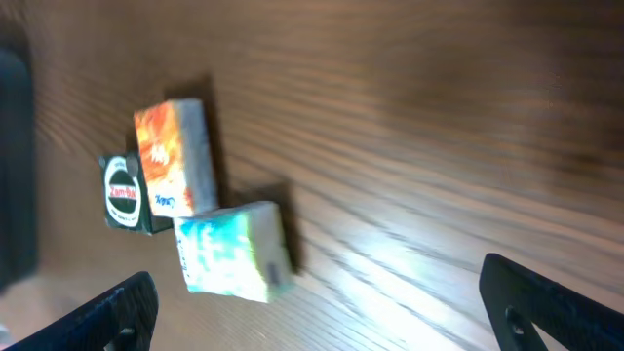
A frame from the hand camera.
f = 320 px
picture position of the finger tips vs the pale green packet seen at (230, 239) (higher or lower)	lower
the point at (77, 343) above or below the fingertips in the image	below
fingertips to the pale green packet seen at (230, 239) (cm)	8.7
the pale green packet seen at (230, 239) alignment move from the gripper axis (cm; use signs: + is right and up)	[-4.3, -3.2]
